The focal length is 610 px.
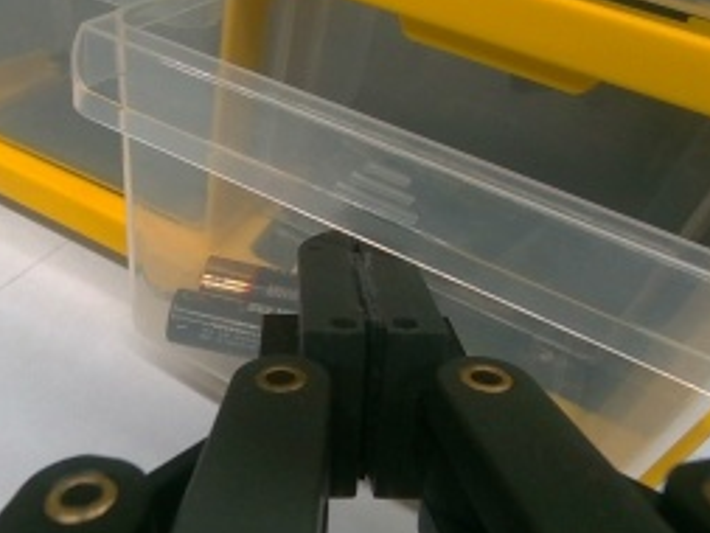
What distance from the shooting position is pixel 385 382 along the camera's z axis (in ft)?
0.263

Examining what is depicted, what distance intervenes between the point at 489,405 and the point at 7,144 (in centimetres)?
19.7

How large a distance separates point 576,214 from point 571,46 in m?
0.055

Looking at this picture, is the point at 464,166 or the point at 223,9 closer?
the point at 464,166

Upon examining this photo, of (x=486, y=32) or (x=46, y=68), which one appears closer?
(x=486, y=32)

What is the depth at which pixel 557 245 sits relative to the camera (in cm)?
7.6

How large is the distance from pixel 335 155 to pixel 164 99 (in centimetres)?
2.9

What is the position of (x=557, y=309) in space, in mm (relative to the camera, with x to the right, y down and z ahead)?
(25, 6, 80)

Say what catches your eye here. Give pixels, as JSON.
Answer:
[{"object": "clear drawer", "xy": [489, 234]}]

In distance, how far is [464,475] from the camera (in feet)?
0.216

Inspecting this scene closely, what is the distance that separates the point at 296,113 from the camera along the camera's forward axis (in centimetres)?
8.1

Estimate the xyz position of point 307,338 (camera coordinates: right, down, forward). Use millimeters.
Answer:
(-6, 9, 80)

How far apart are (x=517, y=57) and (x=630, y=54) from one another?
21 millimetres

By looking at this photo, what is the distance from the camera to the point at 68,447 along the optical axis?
0.502ft

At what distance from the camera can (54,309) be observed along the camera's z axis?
0.607ft

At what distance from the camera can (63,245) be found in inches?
8.11

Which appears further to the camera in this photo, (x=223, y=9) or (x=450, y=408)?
(x=223, y=9)

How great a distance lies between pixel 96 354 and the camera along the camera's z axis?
6.94 inches
